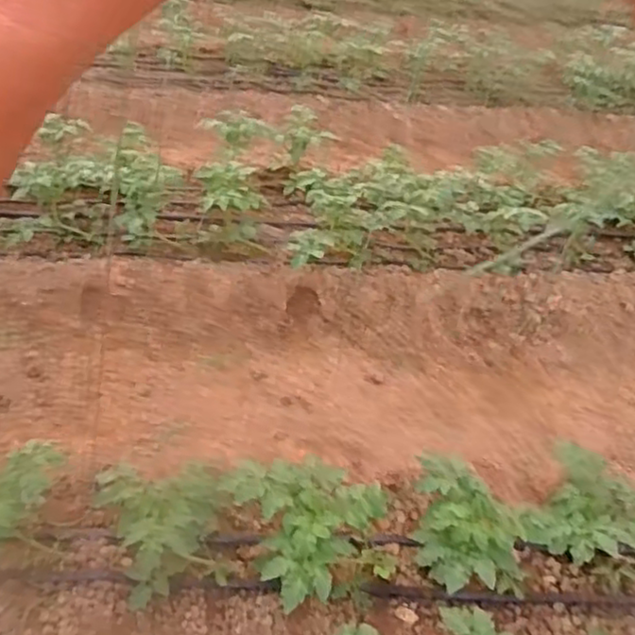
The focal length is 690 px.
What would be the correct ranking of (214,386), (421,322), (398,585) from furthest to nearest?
(421,322) → (214,386) → (398,585)

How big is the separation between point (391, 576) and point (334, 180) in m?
1.53

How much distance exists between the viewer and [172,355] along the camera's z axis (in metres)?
2.35

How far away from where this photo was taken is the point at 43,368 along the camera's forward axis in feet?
7.21

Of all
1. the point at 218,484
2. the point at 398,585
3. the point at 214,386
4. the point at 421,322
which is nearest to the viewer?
the point at 218,484

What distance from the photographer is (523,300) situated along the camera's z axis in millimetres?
2799

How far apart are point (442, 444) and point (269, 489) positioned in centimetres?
90.2

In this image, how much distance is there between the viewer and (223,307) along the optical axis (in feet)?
8.17

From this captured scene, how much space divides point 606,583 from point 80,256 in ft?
6.38

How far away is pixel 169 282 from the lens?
2503 mm

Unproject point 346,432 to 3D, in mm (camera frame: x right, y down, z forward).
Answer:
(77, 348, 2153)

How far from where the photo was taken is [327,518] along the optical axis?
158.4cm

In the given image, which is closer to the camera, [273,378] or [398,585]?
[398,585]

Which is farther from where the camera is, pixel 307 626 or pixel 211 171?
pixel 211 171

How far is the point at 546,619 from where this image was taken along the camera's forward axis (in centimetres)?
179.5

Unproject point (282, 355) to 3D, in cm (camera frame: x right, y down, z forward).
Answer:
(-13.5, 13.4, 246.0)

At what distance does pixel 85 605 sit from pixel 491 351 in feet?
6.21

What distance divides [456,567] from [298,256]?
1230 mm

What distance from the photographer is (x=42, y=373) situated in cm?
218.5

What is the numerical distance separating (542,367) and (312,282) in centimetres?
92.8

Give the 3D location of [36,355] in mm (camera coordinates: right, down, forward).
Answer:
(-952, 130, 2226)

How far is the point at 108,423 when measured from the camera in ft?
6.81
